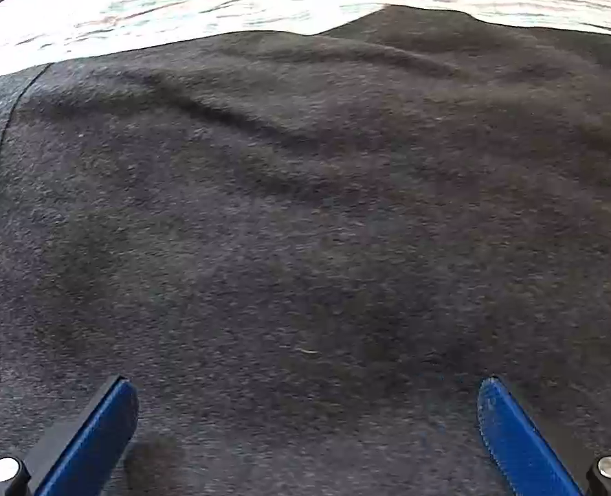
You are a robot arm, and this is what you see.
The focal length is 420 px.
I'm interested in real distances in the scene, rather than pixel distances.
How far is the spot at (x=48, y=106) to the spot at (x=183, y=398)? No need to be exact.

14 centimeters

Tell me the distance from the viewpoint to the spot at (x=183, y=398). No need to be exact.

12 centimeters

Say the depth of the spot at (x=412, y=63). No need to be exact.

18 centimeters

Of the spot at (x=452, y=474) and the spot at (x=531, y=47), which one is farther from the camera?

the spot at (x=531, y=47)

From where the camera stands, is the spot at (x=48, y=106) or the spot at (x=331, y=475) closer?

the spot at (x=331, y=475)

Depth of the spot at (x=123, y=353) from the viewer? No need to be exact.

12 centimeters

